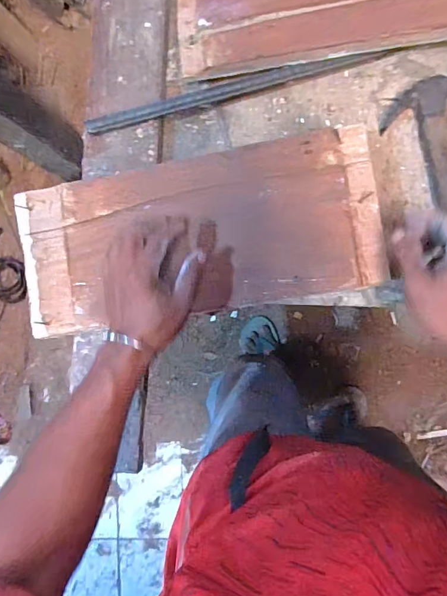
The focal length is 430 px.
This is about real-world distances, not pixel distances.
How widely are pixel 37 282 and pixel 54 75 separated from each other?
42.73 inches

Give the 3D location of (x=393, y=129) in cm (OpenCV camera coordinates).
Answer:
(22.5, -22.3, 57.2)

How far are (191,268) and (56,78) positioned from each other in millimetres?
1201

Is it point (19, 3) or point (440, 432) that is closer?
point (440, 432)

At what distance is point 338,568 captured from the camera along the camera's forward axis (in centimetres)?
26.4

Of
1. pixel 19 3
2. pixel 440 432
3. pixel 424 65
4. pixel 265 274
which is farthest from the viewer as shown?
pixel 19 3

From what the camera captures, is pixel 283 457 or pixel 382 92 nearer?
pixel 283 457

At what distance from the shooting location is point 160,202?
54.2cm

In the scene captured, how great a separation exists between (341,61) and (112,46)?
12.19 inches

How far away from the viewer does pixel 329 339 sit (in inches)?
46.90

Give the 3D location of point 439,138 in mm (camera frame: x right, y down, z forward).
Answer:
(270, -199, 540)

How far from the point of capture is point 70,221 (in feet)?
1.814

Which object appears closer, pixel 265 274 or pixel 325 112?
pixel 265 274

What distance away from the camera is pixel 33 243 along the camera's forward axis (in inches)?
22.45

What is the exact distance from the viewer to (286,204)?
51.4 centimetres

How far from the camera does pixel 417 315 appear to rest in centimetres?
40.6

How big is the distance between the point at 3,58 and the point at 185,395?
118.9 cm

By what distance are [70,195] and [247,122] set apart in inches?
10.13

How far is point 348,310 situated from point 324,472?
79.2cm

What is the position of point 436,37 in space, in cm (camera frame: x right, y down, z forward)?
(25.5, -31.1, 51.8)

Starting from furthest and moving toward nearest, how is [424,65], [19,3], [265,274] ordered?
1. [19,3]
2. [424,65]
3. [265,274]

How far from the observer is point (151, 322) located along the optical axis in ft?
1.410

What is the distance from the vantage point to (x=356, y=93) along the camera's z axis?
1.920 ft
